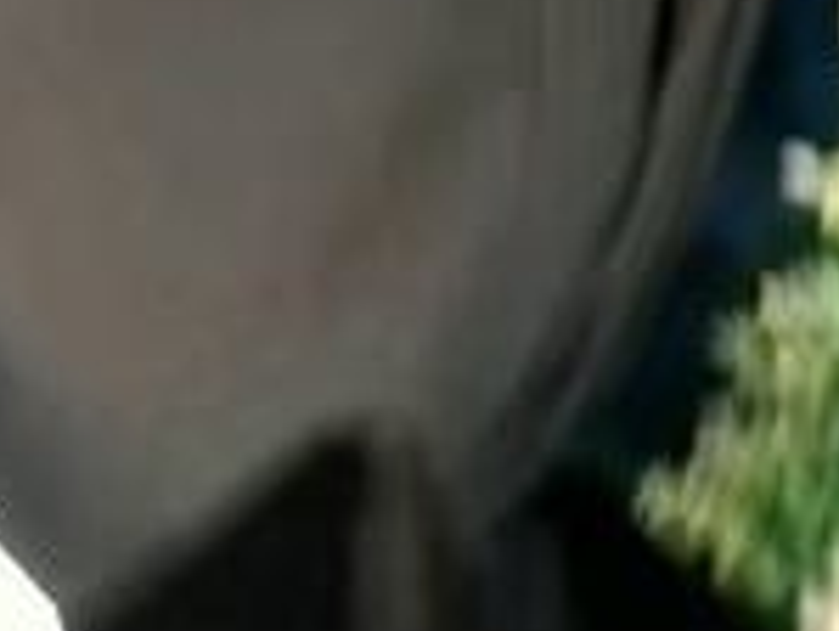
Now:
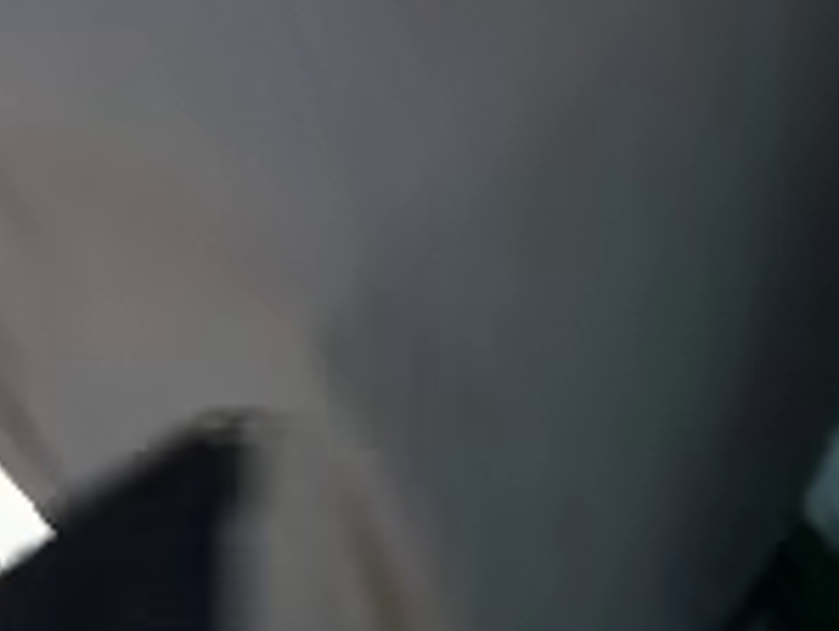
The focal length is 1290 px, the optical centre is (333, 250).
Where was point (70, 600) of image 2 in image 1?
on the gripper
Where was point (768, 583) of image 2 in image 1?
on the gripper
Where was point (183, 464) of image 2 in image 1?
on the gripper
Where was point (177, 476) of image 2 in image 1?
on the gripper
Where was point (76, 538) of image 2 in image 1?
on the gripper
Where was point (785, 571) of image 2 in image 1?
on the gripper
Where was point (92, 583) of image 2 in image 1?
on the gripper
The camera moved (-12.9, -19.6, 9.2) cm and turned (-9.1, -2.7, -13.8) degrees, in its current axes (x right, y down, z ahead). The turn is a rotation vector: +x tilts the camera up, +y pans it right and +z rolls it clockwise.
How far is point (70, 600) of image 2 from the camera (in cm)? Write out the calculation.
Same point in image 1: it moves with the camera, so can't triangulate
Depth ≈ 11.1 cm
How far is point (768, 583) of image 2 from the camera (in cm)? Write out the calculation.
Same point in image 1: it moves with the camera, so can't triangulate
Depth ≈ 11.4 cm
